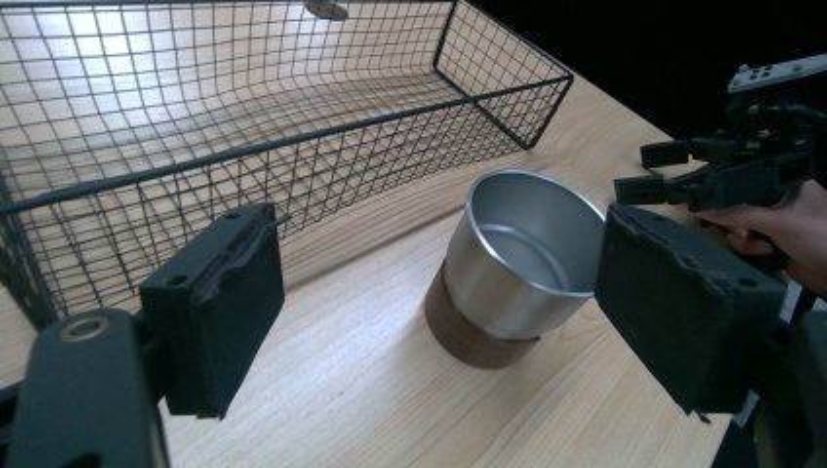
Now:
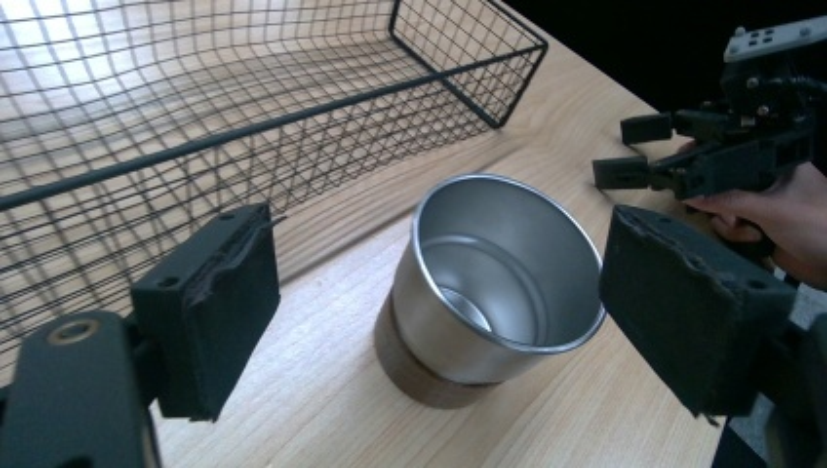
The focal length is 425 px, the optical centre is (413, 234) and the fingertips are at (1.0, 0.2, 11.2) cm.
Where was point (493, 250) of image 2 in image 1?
[525, 238]
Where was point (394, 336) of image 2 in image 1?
[446, 301]
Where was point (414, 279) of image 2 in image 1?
[469, 248]
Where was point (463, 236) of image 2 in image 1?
[500, 225]
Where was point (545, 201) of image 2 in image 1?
[572, 195]
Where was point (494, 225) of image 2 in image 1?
[527, 215]
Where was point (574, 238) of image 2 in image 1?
[595, 226]
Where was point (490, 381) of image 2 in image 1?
[526, 335]
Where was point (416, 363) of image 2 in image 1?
[463, 321]
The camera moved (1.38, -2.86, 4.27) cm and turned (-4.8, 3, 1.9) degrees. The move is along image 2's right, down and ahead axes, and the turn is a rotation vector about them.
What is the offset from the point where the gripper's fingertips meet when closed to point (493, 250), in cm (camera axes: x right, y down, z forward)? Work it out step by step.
Match in image 1: (525, 238)
Lens distortion: small
With the camera's turn undone = (525, 238) rotated by (4.8, -3, -1.9) degrees = (501, 199)
Disparity in y = 199 - 250 = -51 px
Pixels from centre = 199 - 234 = -35 px
Depth = (focal length * move down - pixels from centre * move ahead) / disparity = (425 * (-2.86) - (-35) * 4.27) / (-51) = (-1215.5 - (-149.45)) / (-51) = -1066.05 / (-51) = 20.9 cm
Right of the camera = (x - centre x) * depth / focal length = (493 - 413) * 20.9 / 425 = 3.9 cm
Down from the camera = (y - centre y) * depth / focal length = (250 - 234) * 20.9 / 425 = 0.8 cm
From the fingertips = (right, down, depth) - fingertips = (3.9, 0.8, 20.9) - (1.0, 0.2, 11.2) = (2.9, 0.6, 9.7) cm
If I closed now, would that point be between the fingertips? no
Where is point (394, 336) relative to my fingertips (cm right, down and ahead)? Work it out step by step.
Match in image 1: (446, 301)
Lens distortion: small
With the camera's turn undone = (446, 301) rotated by (4.8, -3, -1.9) degrees = (425, 264)
Disparity in y = 264 - 336 = -72 px
Pixels from centre = 264 - 234 = 30 px
Depth = (focal length * move down - pixels from centre * move ahead) / disparity = (425 * (-2.86) - 30 * 4.27) / (-72) = (-1215.5 - 128.1) / (-72) = -1343.6 / (-72) = 18.7 cm
Right of the camera = (x - centre x) * depth / focal length = (394 - 413) * 18.7 / 425 = -0.8 cm
Down from the camera = (y - centre y) * depth / focal length = (336 - 234) * 18.7 / 425 = 4.5 cm
From the fingertips = (right, down, depth) - fingertips = (-0.8, 4.5, 18.7) - (1.0, 0.2, 11.2) = (-1.8, 4.3, 7.5) cm
If I closed now, would that point be between the fingertips? no
